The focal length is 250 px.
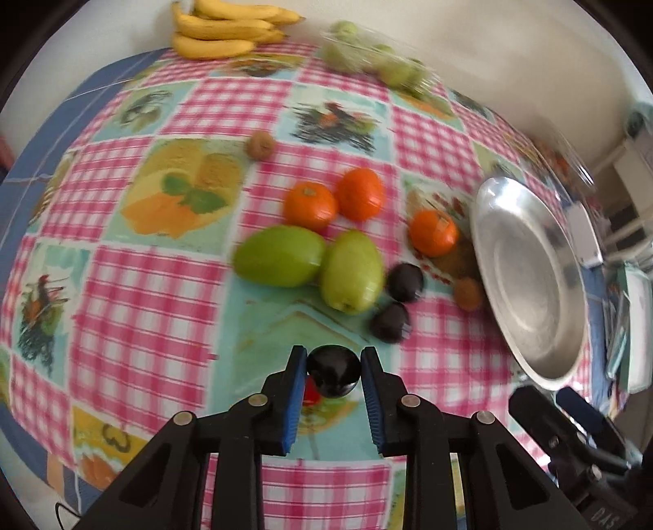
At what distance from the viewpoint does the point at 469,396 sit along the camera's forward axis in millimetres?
161

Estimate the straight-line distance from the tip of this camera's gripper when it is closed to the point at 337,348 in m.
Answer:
0.014

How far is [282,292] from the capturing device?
157 mm

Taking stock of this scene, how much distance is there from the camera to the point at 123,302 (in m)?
0.128

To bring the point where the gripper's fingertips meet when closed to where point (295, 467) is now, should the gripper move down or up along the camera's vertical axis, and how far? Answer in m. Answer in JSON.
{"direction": "down", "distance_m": 0.075}

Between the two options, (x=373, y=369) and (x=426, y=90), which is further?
(x=426, y=90)

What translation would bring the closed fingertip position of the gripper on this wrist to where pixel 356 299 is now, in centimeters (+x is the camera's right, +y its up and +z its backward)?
(1.4, 2.8, -0.5)

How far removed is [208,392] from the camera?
127 mm

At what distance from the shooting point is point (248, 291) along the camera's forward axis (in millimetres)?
152

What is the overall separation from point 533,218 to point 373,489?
0.342 m

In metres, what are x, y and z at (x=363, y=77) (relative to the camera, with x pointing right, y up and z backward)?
(0.047, 0.301, -0.263)

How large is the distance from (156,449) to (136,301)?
0.123m

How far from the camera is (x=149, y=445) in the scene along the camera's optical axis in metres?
0.048

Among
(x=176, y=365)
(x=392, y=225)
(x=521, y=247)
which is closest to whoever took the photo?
(x=176, y=365)

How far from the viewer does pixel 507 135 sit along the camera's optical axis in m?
0.331

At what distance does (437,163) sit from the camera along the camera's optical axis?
23.1cm

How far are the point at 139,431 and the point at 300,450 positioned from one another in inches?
4.25

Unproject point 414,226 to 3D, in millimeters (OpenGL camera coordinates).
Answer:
(62, 45, -175)

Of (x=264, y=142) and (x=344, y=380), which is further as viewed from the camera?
(x=264, y=142)

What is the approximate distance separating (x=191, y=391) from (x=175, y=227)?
0.373 ft

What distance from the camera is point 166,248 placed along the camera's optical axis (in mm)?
147

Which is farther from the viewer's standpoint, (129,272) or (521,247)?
(521,247)

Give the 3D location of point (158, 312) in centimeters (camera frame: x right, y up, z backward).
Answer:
(-11.1, -1.6, -13.4)

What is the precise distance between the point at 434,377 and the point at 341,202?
0.453ft

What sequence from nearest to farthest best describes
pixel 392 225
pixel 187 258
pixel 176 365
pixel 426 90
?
pixel 176 365, pixel 187 258, pixel 392 225, pixel 426 90

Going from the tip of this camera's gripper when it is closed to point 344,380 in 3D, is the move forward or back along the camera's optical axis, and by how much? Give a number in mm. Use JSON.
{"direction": "back", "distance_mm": 22}

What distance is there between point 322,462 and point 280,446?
90 mm
